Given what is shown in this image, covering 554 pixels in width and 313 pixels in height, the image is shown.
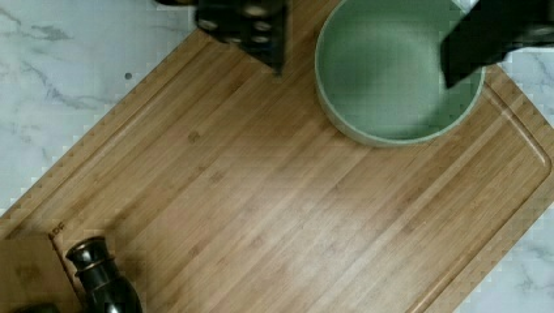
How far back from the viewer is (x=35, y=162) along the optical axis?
34.2 cm

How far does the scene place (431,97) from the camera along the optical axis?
0.315 metres

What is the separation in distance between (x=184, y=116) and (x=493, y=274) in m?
0.277

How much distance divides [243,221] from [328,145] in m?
0.090

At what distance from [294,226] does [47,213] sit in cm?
19.4

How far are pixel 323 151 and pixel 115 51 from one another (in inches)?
7.94

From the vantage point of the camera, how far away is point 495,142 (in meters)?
0.318

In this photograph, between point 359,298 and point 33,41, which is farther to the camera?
point 33,41

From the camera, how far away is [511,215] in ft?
1.022

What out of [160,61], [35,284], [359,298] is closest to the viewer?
[35,284]

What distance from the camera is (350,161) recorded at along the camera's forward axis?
31.8 cm

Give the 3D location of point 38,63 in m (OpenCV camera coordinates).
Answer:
(-0.214, -0.078, 0.354)

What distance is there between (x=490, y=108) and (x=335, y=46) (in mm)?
134

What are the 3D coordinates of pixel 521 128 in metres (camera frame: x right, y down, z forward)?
(0.189, -0.019, 0.320)

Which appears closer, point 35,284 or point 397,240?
point 35,284

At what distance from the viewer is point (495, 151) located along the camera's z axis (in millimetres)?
317

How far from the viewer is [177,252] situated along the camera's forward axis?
0.313 m

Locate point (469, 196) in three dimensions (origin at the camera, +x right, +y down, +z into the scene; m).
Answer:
(0.144, 0.034, 0.313)

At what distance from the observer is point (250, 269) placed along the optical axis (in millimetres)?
311

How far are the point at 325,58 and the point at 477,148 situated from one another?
0.454ft

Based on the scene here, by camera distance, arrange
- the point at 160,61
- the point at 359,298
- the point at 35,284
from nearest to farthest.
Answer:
the point at 35,284 → the point at 359,298 → the point at 160,61

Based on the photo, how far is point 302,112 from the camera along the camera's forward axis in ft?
1.063

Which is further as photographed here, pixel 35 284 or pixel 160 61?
pixel 160 61
